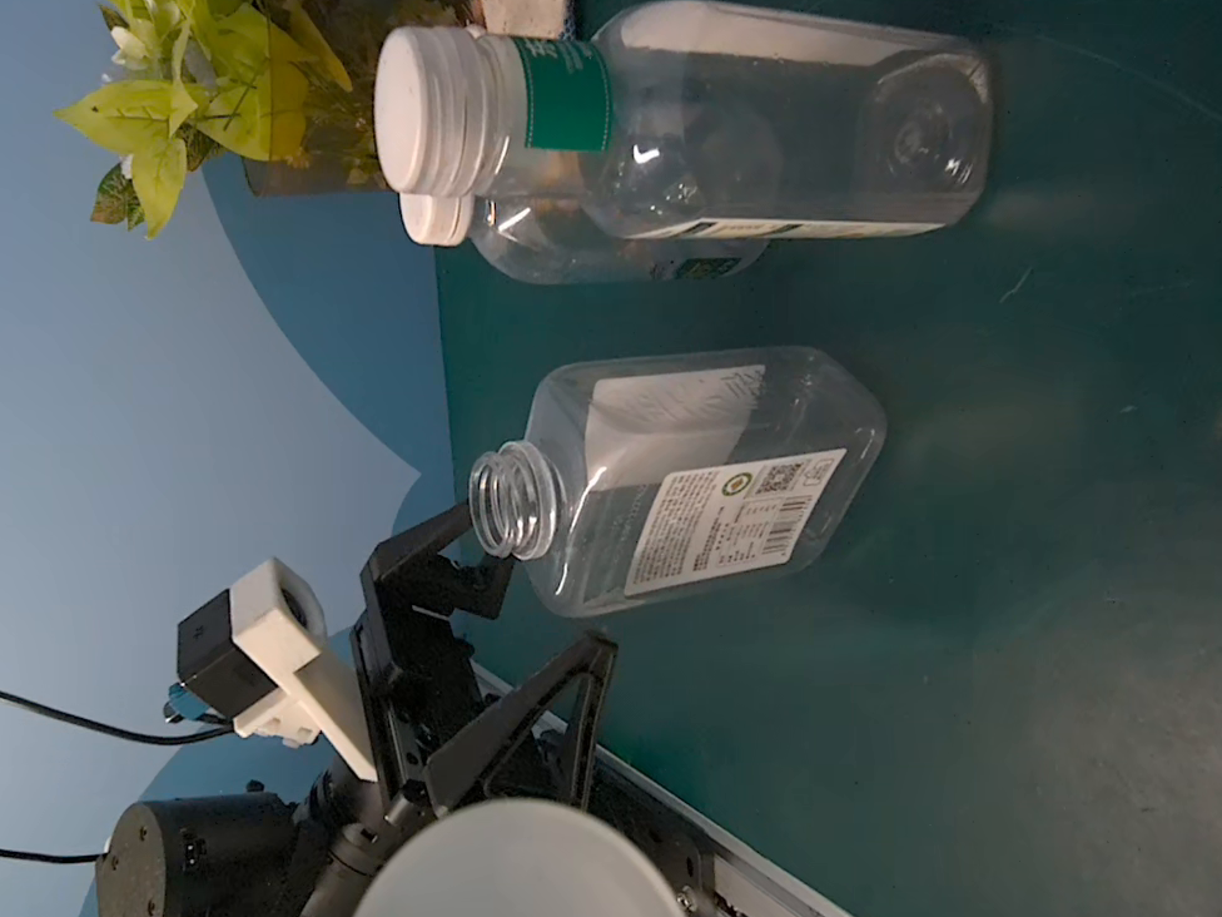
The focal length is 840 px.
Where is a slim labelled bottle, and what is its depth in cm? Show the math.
Position in the image: (681, 474)
Endpoints: (472, 514), (883, 425)
Size in the image = √((883 − 472)² + (514 − 425)²) = 421 px
Physical size ≈ 16.7 cm
Distance = focal length × physical size / size in the image = 840 × 16.7 / 421 = 33.3 cm
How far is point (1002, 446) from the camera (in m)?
0.29
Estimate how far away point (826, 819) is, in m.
0.39
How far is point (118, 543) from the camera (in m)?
0.73
